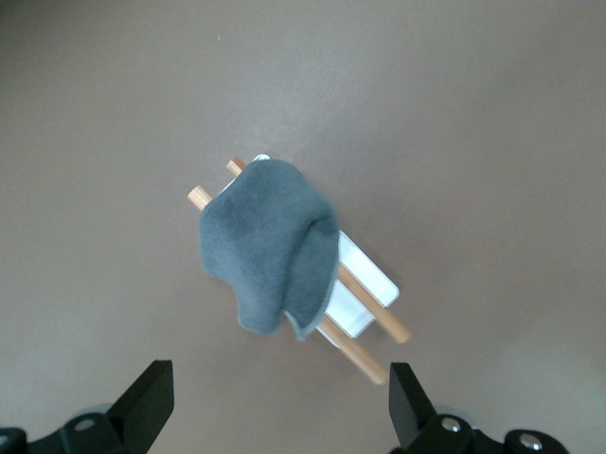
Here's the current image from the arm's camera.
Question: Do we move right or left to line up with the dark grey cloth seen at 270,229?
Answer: That's left.

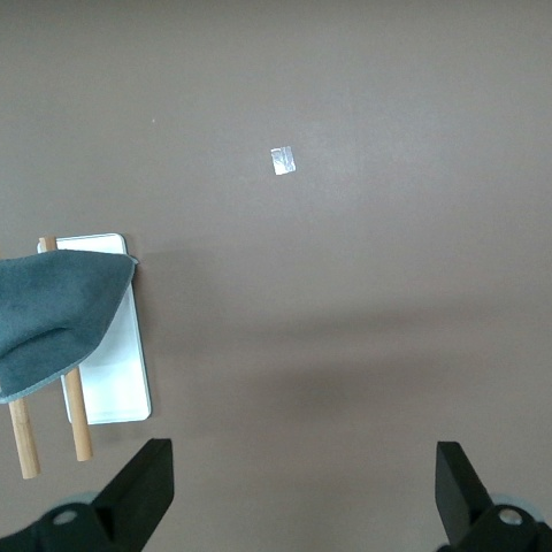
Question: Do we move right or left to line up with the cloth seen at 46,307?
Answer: That's left.

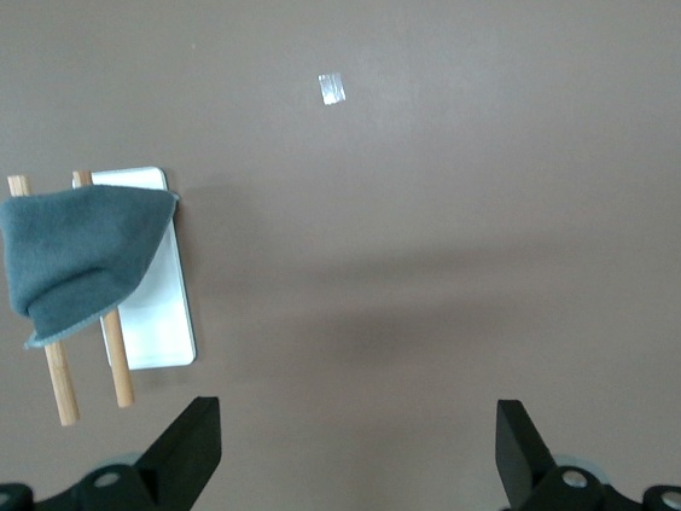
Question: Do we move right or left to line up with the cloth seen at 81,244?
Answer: That's left.

